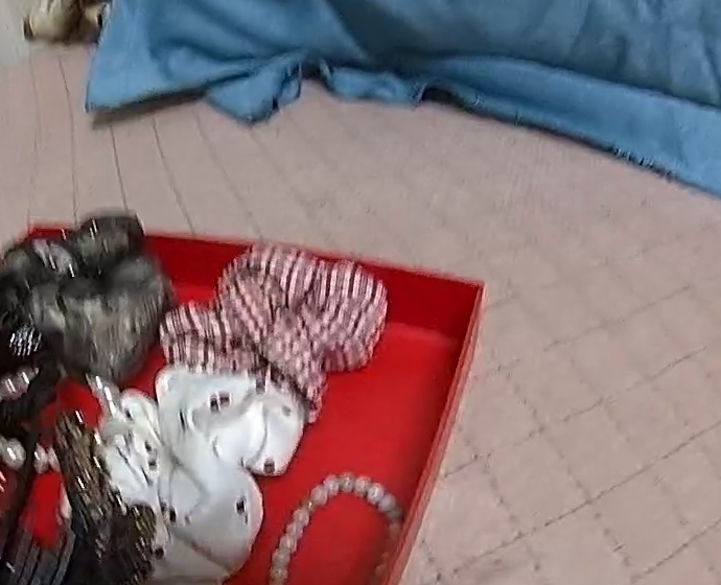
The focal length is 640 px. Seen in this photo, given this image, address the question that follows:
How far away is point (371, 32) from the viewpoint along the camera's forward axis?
0.515 m

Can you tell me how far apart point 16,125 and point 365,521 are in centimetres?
54.9

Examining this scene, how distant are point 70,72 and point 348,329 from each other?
0.565m

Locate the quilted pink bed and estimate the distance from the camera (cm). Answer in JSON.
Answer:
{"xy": [692, 542], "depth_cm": 20.6}

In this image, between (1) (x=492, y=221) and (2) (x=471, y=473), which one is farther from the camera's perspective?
(1) (x=492, y=221)

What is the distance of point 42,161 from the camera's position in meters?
0.483

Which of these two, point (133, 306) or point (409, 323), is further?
point (409, 323)

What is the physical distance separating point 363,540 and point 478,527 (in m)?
0.042

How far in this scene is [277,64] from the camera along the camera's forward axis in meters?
0.517

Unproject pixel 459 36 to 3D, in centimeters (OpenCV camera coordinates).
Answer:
(9.1, -20.8, 48.9)

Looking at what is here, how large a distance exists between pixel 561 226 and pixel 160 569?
0.953 feet

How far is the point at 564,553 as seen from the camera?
20.3cm

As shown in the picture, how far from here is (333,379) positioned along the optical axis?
26.2 cm

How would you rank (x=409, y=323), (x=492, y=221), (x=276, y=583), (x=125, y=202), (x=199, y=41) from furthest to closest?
(x=199, y=41) → (x=125, y=202) → (x=492, y=221) → (x=409, y=323) → (x=276, y=583)

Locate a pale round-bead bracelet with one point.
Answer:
(329,572)

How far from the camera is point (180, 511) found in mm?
164

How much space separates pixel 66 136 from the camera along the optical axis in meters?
0.518

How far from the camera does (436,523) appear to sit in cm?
21.2

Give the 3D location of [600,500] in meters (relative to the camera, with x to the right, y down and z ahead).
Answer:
(0.093, 0.069, 0.220)
